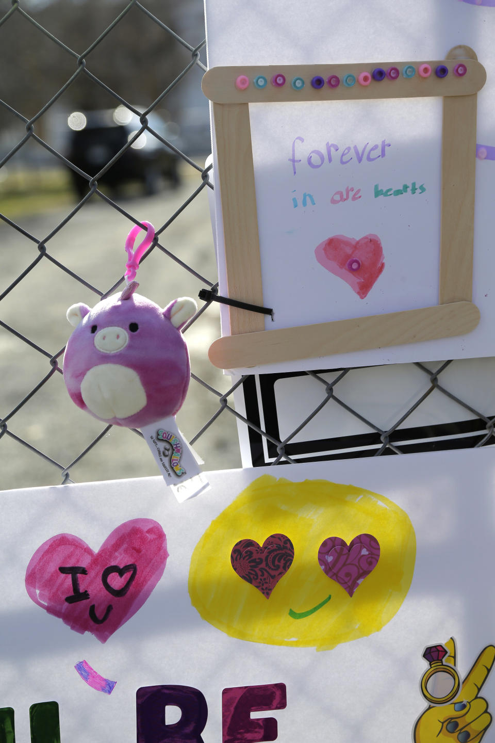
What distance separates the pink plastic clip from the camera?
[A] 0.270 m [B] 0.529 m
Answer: [B]
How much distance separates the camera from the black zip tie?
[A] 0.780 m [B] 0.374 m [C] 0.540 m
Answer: [C]
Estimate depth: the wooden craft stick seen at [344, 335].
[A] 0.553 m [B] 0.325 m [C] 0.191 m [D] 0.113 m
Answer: [A]
